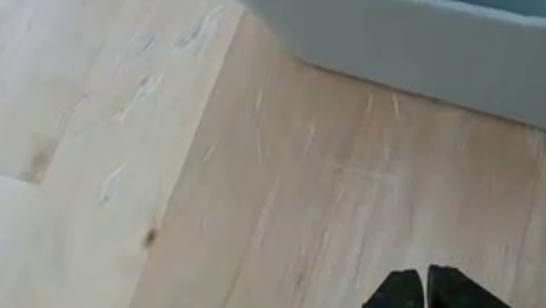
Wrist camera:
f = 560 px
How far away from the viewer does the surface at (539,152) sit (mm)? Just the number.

126

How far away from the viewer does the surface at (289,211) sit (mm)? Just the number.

147

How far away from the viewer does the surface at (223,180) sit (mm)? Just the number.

159

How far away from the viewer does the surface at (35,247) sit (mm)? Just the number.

177

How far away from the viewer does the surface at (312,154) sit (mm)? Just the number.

151

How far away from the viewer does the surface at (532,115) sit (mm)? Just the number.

118

